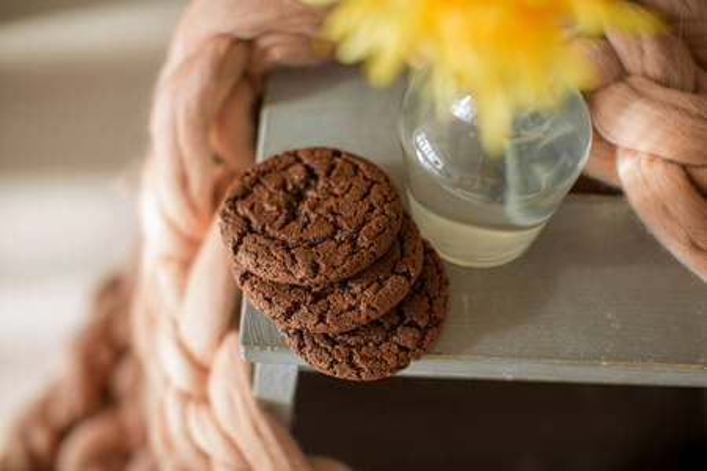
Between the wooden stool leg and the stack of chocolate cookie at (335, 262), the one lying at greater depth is the wooden stool leg.
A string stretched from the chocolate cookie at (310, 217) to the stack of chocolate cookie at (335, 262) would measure 2.5 centimetres.
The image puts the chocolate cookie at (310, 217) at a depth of 39.7 centimetres.
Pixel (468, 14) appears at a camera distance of 28.5 centimetres.
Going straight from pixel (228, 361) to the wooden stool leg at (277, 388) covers 2.6 centimetres.
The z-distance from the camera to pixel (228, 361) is 45.7 centimetres.
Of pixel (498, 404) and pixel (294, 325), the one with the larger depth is pixel (498, 404).
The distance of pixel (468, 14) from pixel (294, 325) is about 15.0 centimetres.
